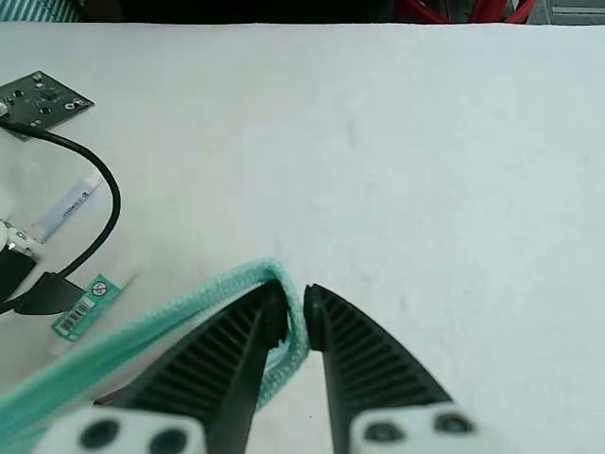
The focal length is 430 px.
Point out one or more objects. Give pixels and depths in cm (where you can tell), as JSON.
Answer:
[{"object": "pen", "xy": [67, 211], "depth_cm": 33.4}, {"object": "glue stick", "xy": [82, 305]}]

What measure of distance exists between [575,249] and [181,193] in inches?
11.99

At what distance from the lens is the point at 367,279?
317mm

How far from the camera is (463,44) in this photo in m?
0.37

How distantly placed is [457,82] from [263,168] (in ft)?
0.59

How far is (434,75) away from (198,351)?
336 millimetres

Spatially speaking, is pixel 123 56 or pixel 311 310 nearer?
pixel 311 310

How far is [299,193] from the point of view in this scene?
339 mm

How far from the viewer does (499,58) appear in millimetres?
369

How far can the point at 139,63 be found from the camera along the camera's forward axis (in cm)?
38.0

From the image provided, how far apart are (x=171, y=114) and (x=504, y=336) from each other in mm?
315

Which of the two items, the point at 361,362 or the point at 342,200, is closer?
the point at 361,362

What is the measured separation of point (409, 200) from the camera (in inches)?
13.15

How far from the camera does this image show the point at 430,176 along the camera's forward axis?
13.36 inches

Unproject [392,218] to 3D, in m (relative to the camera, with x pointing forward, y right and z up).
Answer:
(0.330, 0.062, 0.007)

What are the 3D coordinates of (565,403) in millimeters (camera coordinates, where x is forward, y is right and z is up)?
(287, 170, -118)

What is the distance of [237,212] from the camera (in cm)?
33.6
